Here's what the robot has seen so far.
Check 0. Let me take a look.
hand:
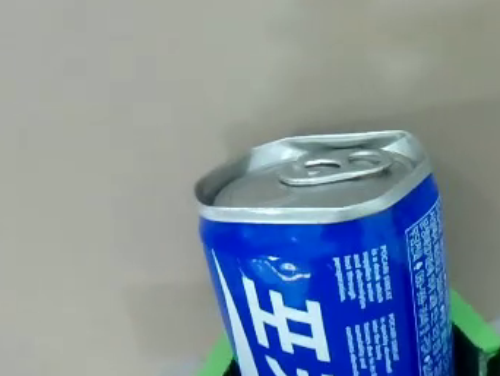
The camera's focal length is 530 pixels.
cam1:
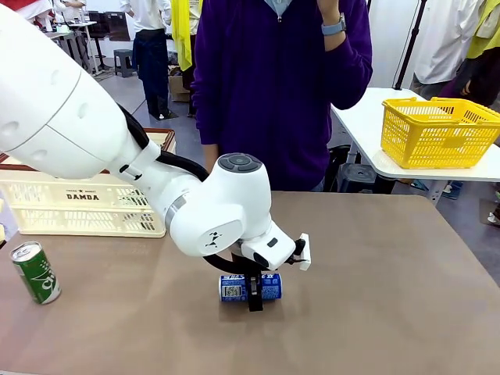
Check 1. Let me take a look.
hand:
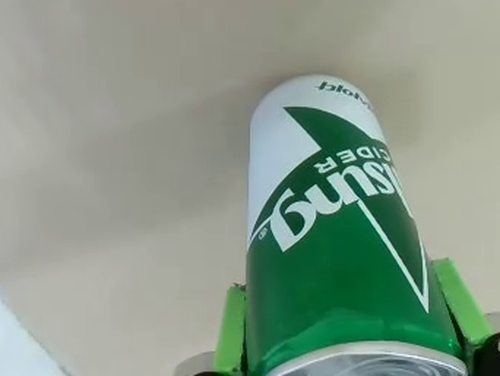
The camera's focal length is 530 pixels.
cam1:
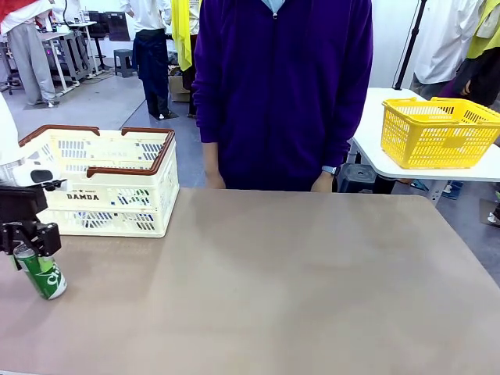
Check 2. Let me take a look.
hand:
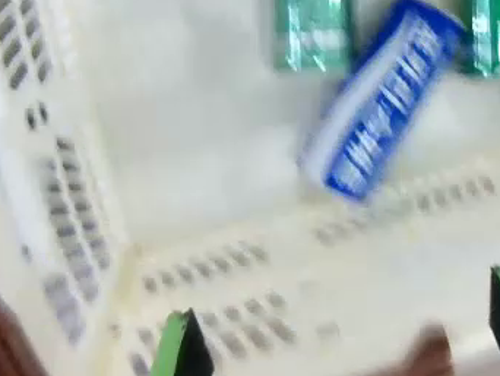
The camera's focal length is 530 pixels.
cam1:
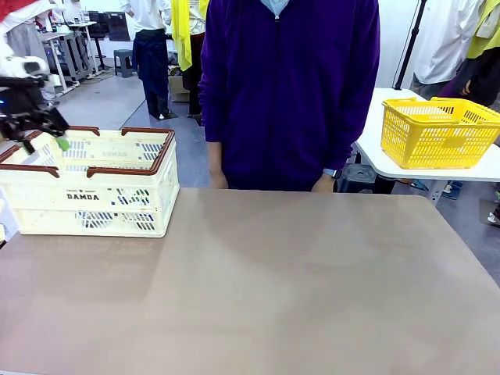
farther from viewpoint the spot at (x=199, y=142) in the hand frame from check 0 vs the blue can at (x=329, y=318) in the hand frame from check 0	The spot at (x=199, y=142) in the hand frame from check 0
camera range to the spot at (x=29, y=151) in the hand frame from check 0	16 cm
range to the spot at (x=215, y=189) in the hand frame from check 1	24 cm
